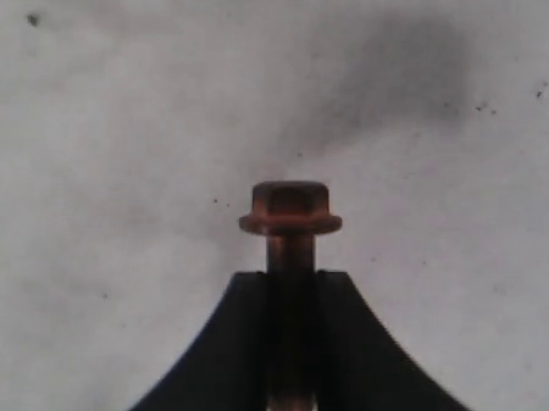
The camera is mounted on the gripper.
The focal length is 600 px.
<question>I'd like the distance from the camera to the spot at x=111, y=54.</question>
<answer>13.7 cm</answer>
<question>Is the copper bolt at x=289, y=217 nearer the camera than the spot at x=545, y=334 is? Reply YES or NO.</question>
<answer>YES</answer>
<question>Taking depth into account, what's the distance between the spot at x=428, y=173 and the copper bolt at x=289, y=217?</question>
<answer>6.3 cm</answer>
<question>Depth estimate for the spot at x=247, y=331, please.</question>
<answer>9.4 cm</answer>
